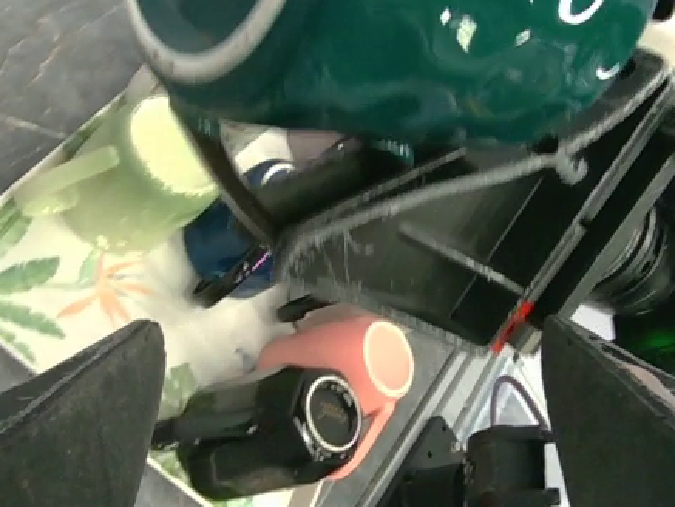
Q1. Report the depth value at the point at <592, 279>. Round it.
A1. Around 21 cm.

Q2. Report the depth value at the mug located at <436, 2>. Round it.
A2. Around 11 cm.

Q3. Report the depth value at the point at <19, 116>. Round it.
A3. Around 47 cm.

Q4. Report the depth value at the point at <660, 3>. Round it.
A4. Around 20 cm.

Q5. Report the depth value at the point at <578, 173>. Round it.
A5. Around 19 cm.

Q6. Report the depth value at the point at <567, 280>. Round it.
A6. Around 20 cm.

